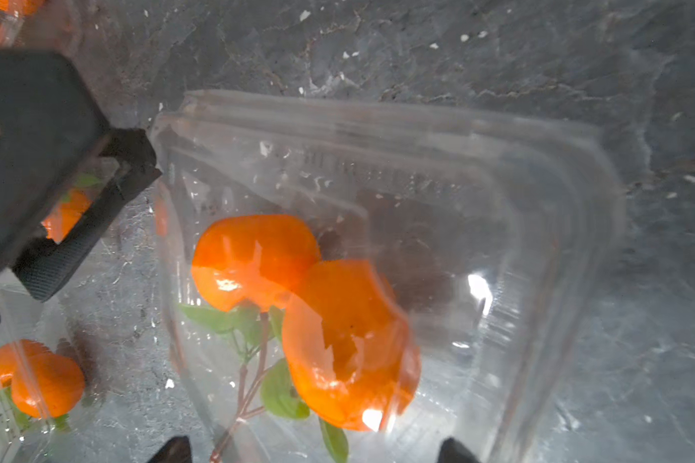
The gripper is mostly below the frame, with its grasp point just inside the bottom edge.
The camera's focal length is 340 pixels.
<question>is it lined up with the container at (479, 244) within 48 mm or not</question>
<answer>no</answer>
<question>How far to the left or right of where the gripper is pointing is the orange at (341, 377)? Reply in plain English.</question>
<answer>Around 8 mm to the right.</answer>
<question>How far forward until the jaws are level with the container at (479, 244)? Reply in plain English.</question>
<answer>Approximately 85 mm.</answer>
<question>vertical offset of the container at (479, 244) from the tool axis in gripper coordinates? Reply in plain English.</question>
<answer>It's 23 mm up in the gripper's frame.</answer>
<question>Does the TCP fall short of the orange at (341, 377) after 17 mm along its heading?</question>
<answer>yes</answer>
